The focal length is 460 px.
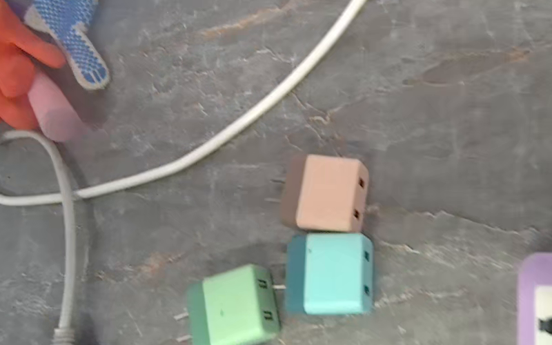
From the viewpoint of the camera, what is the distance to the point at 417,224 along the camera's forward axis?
0.260 metres

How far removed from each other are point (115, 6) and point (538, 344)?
1.361ft

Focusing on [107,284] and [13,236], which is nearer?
[107,284]

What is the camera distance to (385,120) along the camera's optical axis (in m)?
0.290

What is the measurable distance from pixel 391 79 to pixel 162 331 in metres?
0.217

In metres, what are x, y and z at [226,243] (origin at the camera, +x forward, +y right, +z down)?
(0.320, -0.030, 0.045)

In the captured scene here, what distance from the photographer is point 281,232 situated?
0.302 metres

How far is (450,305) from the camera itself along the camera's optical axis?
0.779 ft

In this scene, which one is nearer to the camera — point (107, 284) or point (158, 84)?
point (107, 284)

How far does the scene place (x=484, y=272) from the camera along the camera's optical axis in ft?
0.767

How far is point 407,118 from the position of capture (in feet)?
0.929

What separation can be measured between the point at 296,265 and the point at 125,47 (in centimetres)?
25.5

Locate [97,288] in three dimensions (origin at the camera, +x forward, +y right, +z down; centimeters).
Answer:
(36.2, -12.4, 7.9)

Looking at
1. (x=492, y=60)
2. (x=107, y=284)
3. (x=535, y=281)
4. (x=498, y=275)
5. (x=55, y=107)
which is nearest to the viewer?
(x=535, y=281)

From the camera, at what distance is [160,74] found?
1.301ft

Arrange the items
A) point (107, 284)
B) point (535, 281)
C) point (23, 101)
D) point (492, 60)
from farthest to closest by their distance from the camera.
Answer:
point (23, 101) > point (107, 284) > point (492, 60) > point (535, 281)

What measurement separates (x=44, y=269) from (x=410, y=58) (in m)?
0.311

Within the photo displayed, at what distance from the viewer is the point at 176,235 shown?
34.1cm

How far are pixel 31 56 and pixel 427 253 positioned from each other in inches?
14.77

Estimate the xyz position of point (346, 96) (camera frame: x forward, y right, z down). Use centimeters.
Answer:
(30.9, 4.9, -4.6)

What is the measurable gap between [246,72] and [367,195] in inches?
5.26

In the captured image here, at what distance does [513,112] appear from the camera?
0.251 metres

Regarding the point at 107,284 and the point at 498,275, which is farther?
the point at 107,284
